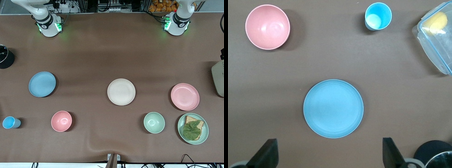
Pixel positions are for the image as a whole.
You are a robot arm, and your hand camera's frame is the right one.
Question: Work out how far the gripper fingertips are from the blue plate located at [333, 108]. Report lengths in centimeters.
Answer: 44.8 cm

